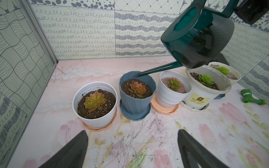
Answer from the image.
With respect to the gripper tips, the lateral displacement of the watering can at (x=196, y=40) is 16.8 cm to the right.
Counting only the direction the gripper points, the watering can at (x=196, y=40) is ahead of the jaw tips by 20.4 cm.
